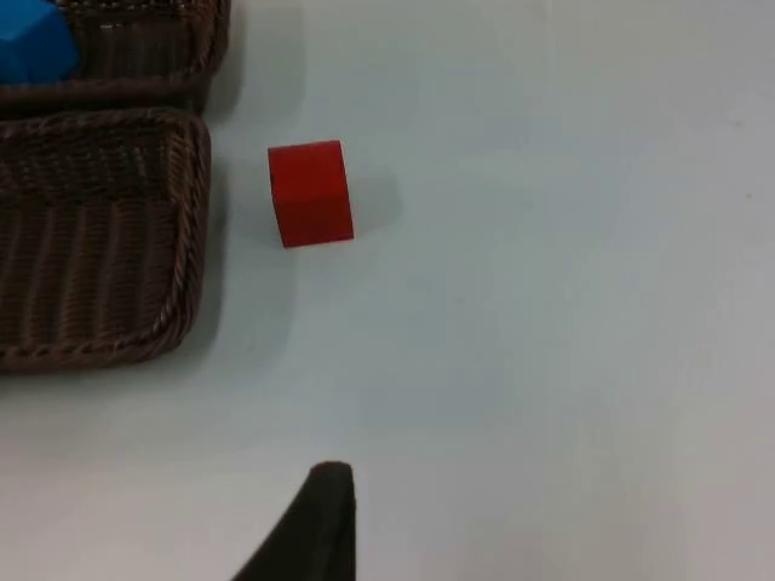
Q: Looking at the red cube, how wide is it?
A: The red cube is roughly 0.048 meters across.
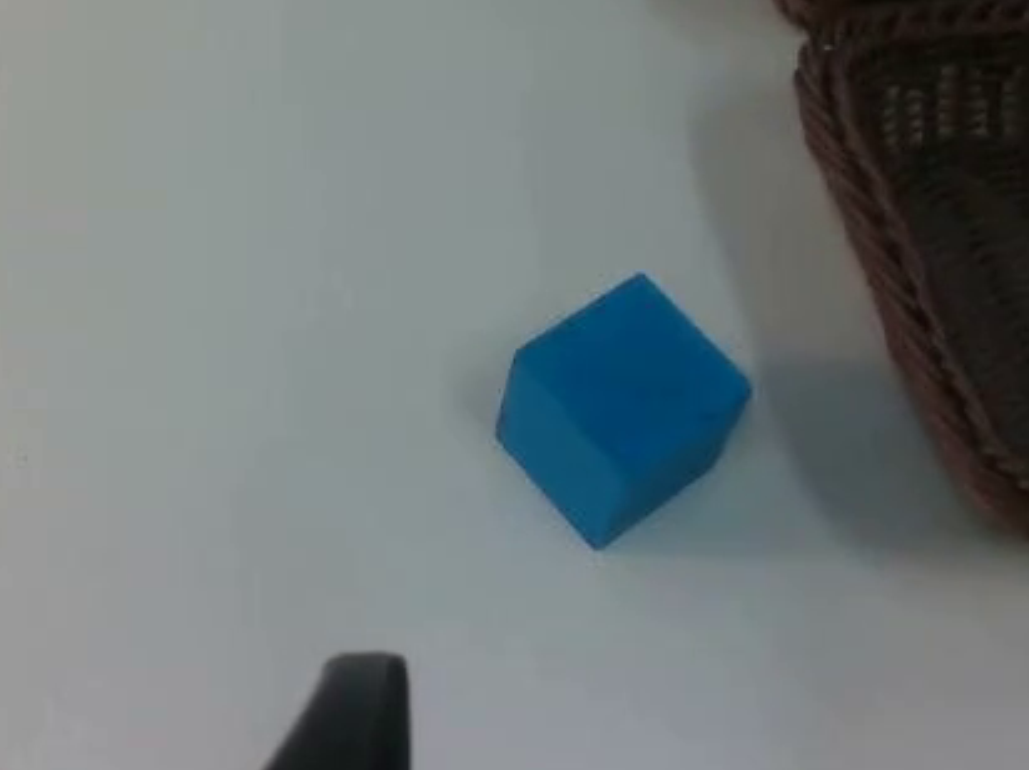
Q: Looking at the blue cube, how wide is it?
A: The blue cube is roughly 0.067 meters across.
